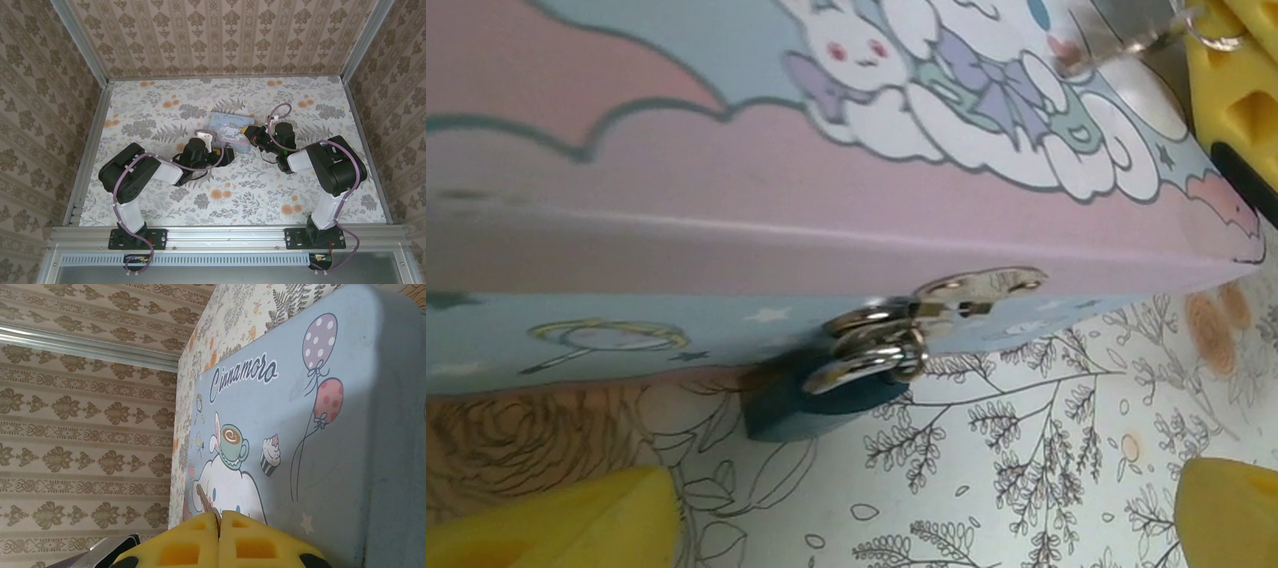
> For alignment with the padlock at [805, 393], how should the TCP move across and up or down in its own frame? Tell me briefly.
I'd say 2.1 cm left and 0.7 cm up.
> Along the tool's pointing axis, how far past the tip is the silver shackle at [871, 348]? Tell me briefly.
Close to 1.3 cm.
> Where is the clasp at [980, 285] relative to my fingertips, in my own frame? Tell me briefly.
Head 0.8 cm right, 3.0 cm up and 1.0 cm forward.
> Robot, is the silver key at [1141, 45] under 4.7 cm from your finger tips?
no
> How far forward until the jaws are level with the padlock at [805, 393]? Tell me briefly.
1.5 cm more.
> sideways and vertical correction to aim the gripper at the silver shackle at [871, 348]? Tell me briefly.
0.9 cm left and 1.8 cm up should do it.
